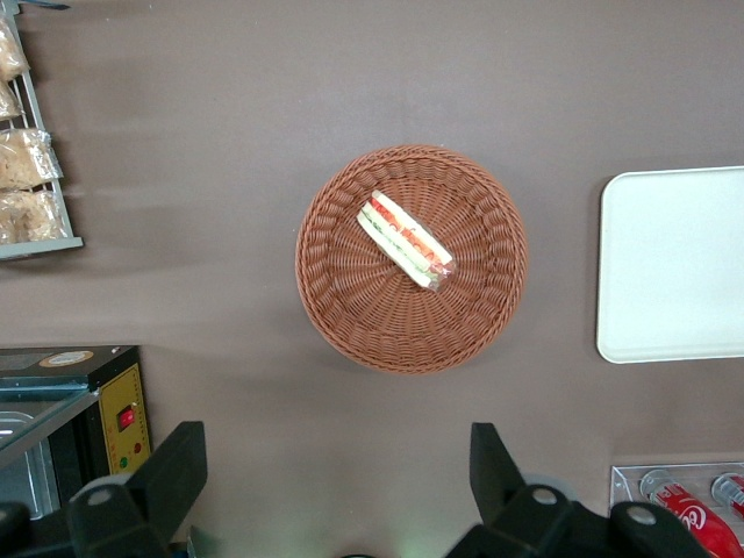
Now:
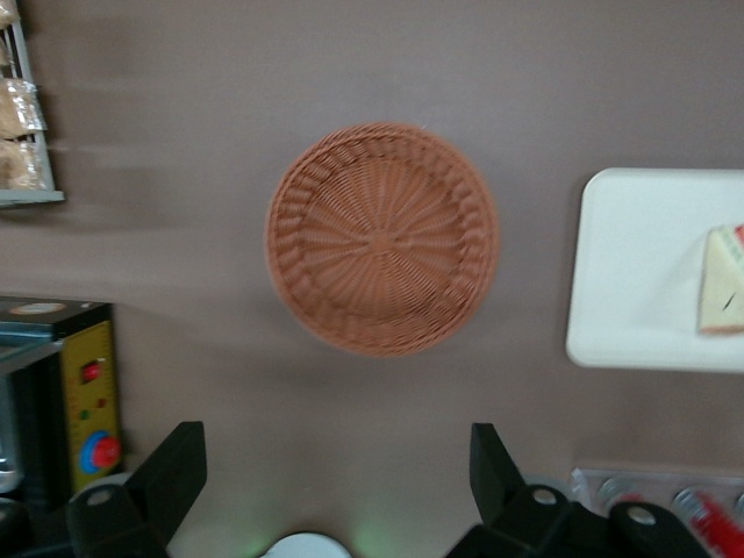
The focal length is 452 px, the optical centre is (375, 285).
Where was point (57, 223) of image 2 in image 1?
[76, 269]
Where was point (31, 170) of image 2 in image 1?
[52, 219]
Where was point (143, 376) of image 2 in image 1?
[176, 415]
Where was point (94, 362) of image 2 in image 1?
[129, 407]
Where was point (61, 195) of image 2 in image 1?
[79, 241]
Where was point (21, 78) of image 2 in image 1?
[34, 127]
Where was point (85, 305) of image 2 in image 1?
[114, 350]
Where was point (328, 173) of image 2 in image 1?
[351, 198]
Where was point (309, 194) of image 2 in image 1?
[335, 220]
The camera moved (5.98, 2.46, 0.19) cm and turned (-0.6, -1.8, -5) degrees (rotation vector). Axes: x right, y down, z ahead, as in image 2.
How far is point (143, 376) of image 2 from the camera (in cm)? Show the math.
In image 1: (176, 415)
Lens distortion: small
With the camera's turn undone = (176, 415) rotated by (0.6, 1.8, 5) degrees = (183, 391)
Shift in x = 183 - 143 = 40 px
Pixels from centre = 183 - 375 = -192 px
Depth = (focal length · move right - pixels from centre · move ahead) / shift = (452 · 5.98 - (-192) · 0.19) / 40 = (2702.96 - (-36.48)) / 40 = 2739.44 / 40 = 68.5 cm
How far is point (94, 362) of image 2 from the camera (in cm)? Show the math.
In image 1: (129, 407)
Lens distortion: small
With the camera's turn undone = (129, 407) rotated by (0.6, 1.8, 5) degrees = (138, 379)
Shift in x = 138 - 94 = 44 px
Pixels from centre = 138 - 375 = -237 px
Depth = (focal length · move right - pixels from centre · move ahead) / shift = (452 · 5.98 - (-237) · 0.19) / 44 = (2702.96 - (-45.03)) / 44 = 2747.99 / 44 = 62.5 cm
